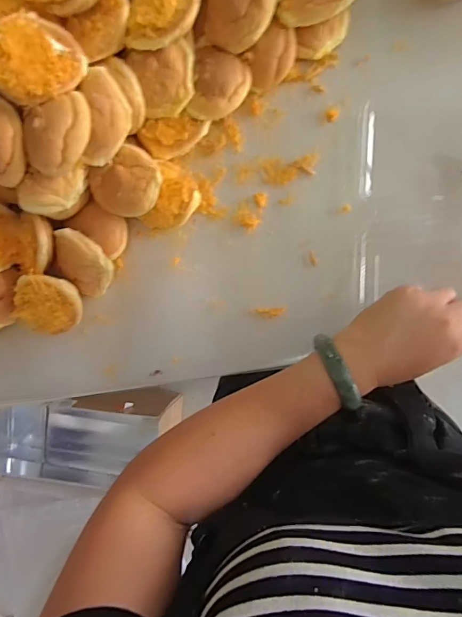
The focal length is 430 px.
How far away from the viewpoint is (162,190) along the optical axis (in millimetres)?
451

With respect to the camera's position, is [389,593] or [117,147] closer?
[389,593]

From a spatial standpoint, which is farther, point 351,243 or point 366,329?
point 351,243

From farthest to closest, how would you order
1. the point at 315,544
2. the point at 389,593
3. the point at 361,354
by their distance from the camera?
the point at 361,354
the point at 315,544
the point at 389,593

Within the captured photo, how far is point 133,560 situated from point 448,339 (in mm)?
289

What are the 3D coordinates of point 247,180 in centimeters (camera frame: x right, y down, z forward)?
(1.8, -14.0, 46.5)

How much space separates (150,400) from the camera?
1.317m

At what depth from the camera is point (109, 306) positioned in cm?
49.7

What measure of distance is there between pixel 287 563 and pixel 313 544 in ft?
0.061

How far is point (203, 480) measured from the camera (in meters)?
0.327

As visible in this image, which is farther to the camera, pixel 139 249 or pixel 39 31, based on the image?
pixel 139 249

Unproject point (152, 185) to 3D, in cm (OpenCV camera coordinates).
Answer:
(-8.1, -12.6, 43.9)

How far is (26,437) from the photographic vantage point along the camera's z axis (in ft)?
5.442

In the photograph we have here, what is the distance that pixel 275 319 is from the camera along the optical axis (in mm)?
470

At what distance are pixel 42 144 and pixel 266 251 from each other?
242mm

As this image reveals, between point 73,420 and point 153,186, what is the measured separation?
1437 millimetres

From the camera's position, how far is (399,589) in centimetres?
19.8

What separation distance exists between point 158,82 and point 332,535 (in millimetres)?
415

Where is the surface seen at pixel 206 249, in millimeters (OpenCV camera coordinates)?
(-28, -67, 479)

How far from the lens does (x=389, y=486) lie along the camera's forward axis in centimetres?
27.8

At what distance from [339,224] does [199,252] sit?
0.510ft

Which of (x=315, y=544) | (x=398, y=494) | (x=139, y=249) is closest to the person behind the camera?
(x=315, y=544)

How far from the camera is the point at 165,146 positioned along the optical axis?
0.455m
